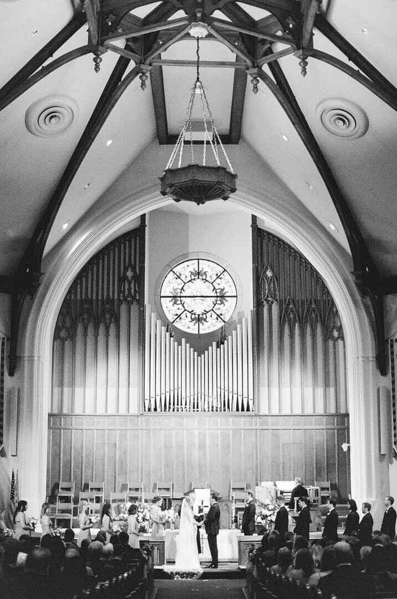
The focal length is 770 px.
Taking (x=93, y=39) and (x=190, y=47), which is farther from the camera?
(x=190, y=47)

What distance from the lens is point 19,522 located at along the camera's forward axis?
44.8ft

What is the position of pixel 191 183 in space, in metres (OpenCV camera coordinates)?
(-0.10, -1.70, 11.34)

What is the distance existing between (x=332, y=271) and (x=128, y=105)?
18.8 ft

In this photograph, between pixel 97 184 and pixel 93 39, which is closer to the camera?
pixel 93 39

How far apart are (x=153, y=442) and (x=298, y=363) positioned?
4.03m

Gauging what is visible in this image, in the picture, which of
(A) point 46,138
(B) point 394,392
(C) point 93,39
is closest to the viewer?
(C) point 93,39

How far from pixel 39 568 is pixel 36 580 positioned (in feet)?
1.49

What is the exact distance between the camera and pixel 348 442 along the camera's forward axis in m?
18.4

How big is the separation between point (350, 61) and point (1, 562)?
8.61m

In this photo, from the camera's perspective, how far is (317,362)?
1906cm

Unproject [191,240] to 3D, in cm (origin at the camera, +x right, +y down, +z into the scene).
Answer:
(-18, -153, 2014)

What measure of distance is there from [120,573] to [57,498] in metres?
10.5

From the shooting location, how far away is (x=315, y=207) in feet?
53.3

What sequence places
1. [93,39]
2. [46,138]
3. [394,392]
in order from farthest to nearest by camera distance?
[394,392] → [46,138] → [93,39]

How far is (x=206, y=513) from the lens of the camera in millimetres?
15133

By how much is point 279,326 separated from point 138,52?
9.00 m

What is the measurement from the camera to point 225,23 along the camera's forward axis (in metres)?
10.5

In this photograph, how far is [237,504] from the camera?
17250mm

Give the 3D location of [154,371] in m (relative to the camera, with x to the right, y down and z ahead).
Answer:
(-1.06, 1.75, 18.78)

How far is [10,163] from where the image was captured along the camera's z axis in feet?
41.9

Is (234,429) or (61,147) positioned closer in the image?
(61,147)

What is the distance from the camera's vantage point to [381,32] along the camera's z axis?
991 centimetres
